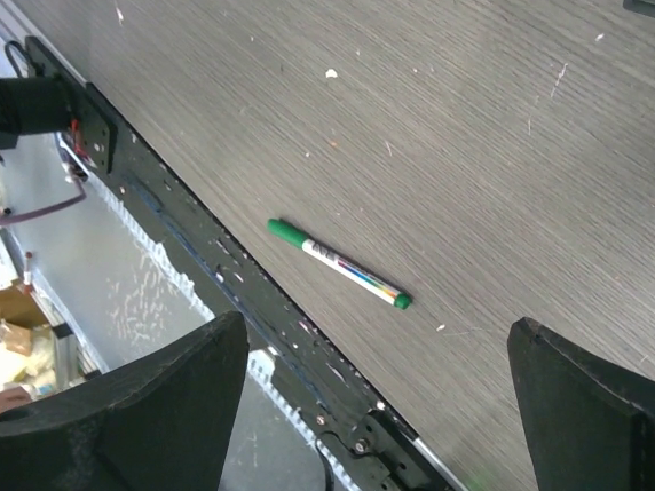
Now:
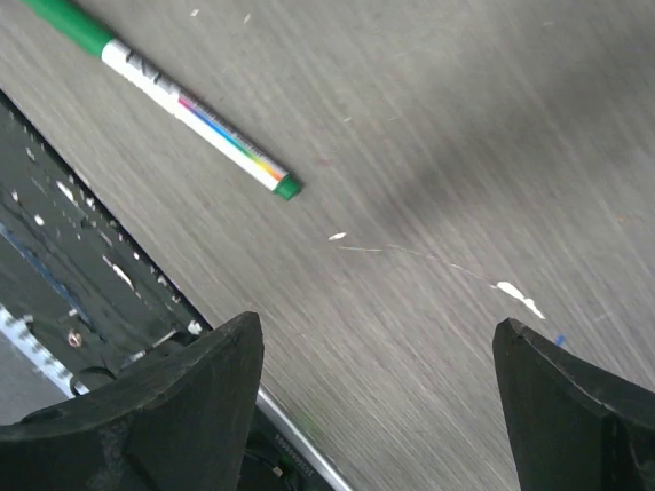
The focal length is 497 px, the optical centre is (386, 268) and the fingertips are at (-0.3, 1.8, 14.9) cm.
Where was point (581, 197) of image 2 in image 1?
[580, 267]
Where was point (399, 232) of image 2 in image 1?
[474, 318]
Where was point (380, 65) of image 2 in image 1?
[430, 215]
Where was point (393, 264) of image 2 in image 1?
[479, 341]
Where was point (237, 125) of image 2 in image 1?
[371, 269]
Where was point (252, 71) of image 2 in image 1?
[370, 236]
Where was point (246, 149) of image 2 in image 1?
[375, 282]
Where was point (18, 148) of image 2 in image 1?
[281, 305]
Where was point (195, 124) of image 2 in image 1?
[348, 274]
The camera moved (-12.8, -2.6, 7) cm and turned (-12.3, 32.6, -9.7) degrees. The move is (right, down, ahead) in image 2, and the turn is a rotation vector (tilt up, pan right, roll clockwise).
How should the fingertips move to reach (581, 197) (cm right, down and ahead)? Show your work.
In image 1: (580, 267)
Lens distortion: small
With the camera's turn undone = (580, 267) rotated by (12.3, -32.6, 9.7) degrees = (295, 167)
Shift in x = 295 - 581 = -286 px
Pixels from centre = 295 - 386 = -91 px
Depth = (focal length × move right - pixels from centre × move ahead) / shift = (497 × (-12.8) - (-91) × 7) / (-286) = (-6361.6 - (-637)) / (-286) = -5724.6 / (-286) = 20.0 cm
Right of the camera = (x - centre x) × depth / focal length = (581 - 386) × 20.0 / 497 = 7.8 cm
Down from the camera = (y - centre y) × depth / focal length = (197 - 268) × 20.0 / 497 = -2.9 cm
From the fingertips = (right, down, depth) - fingertips = (7.8, -2.9, 20.0) - (-0.3, 1.8, 14.9) = (8.1, -4.7, 5.1) cm
Between the fingers? no
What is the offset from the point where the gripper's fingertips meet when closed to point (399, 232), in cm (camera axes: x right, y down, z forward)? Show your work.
In image 1: (474, 318)
Lens distortion: small
With the camera's turn undone = (474, 318) rotated by (12.3, -32.6, 9.7) degrees = (179, 197)
Shift in x = 179 - 399 = -220 px
Pixels from centre = 179 - 386 = -207 px
Depth = (focal length × move right - pixels from centre × move ahead) / shift = (497 × (-12.8) - (-207) × 7) / (-220) = (-6361.6 - (-1449)) / (-220) = -4912.6 / (-220) = 22.3 cm
Right of the camera = (x - centre x) × depth / focal length = (399 - 386) × 22.3 / 497 = 0.6 cm
Down from the camera = (y - centre y) × depth / focal length = (232 - 268) × 22.3 / 497 = -1.6 cm
From the fingertips = (right, down, depth) - fingertips = (0.6, -1.6, 22.3) - (-0.3, 1.8, 14.9) = (0.9, -3.4, 7.4) cm
Between the fingers? no
